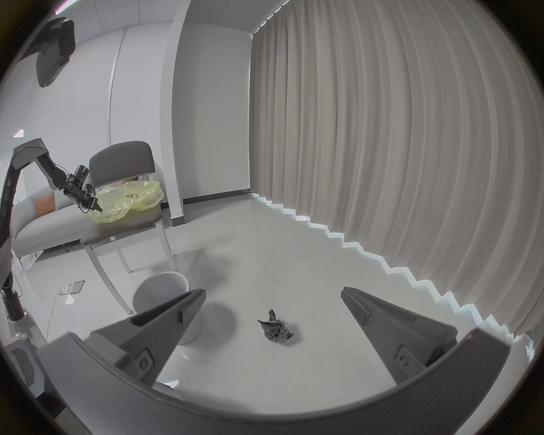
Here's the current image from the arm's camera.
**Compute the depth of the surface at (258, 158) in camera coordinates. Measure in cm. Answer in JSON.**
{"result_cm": 208.3}

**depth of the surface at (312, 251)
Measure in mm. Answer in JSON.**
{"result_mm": 1048}

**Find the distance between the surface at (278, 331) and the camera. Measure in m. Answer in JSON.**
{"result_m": 0.426}

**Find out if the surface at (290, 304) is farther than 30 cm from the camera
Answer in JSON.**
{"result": true}

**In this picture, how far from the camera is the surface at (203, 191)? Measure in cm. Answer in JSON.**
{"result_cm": 209.7}

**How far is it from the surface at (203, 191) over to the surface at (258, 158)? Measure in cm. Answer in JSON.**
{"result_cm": 95.1}

